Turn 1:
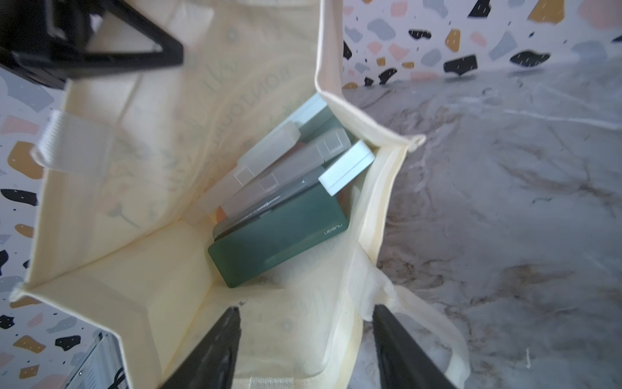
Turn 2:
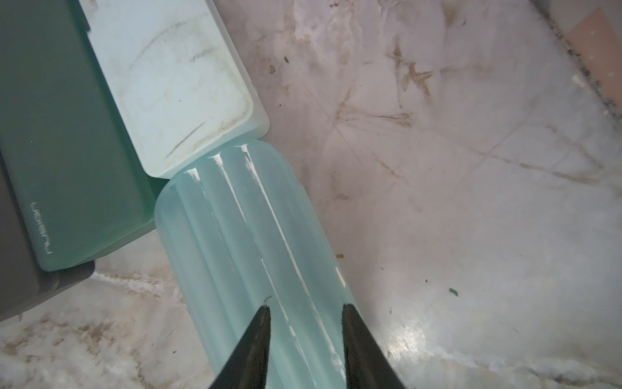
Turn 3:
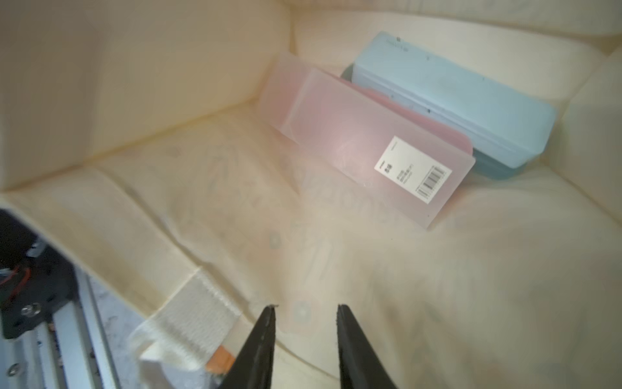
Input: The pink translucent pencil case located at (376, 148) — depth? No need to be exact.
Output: Approximately 7 inches.
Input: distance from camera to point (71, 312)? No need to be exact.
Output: 9 inches.
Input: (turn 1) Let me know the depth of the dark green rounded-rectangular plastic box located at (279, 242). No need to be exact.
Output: It's roughly 11 inches from the lens.
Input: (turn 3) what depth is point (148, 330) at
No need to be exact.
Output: 5 inches or so.
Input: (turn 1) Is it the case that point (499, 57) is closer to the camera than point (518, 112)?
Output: no
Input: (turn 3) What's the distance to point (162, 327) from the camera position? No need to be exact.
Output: 5 inches.
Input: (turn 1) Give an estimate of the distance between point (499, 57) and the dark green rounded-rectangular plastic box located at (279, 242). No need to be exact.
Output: My estimate is 20 inches.
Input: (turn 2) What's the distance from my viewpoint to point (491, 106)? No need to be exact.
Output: Depth: 4 inches.
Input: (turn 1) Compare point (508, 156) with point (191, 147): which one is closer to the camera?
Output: It looks like point (191, 147) is nearer.
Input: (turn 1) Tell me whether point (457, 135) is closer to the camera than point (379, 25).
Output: yes
